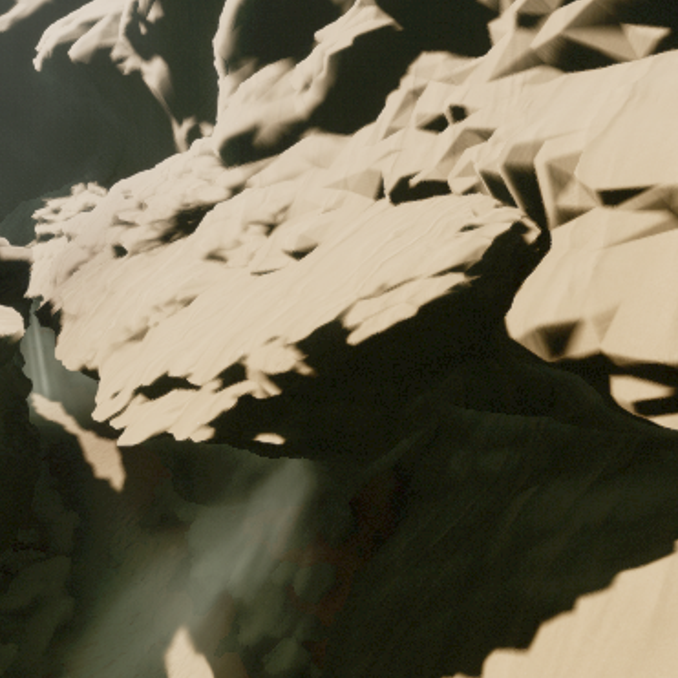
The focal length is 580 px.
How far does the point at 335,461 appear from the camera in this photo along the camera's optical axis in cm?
1642

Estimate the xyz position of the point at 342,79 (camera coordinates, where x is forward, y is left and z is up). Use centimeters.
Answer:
(2092, 0, 925)

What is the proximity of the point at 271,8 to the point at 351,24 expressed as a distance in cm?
591

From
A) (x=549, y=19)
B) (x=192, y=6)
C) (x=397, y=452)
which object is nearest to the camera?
(x=549, y=19)

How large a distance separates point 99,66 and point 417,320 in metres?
44.3

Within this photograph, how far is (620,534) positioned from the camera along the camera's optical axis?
445 inches

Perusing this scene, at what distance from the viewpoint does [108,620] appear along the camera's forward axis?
22.6 metres

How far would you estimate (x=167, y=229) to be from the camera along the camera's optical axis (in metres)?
26.3

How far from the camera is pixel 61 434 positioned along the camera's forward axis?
125 ft

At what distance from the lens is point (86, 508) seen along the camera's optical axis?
1191 inches

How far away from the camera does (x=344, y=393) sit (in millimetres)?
13973

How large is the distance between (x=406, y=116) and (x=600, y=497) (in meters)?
12.0

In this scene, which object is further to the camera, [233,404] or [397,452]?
[397,452]

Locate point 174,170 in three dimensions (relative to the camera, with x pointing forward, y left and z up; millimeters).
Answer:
(28807, 8489, 8582)

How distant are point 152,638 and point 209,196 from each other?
728 inches

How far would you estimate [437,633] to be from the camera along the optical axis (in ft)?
39.1

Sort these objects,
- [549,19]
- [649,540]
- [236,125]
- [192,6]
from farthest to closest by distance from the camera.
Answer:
[192,6], [236,125], [549,19], [649,540]

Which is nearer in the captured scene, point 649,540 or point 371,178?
point 649,540

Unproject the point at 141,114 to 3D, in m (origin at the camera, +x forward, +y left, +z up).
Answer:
(44.96, 15.99, 18.07)

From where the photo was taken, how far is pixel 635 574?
9.61 metres

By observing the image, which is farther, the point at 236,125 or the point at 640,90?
the point at 236,125

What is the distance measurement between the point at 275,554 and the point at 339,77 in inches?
696

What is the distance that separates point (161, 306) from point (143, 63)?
3163 centimetres
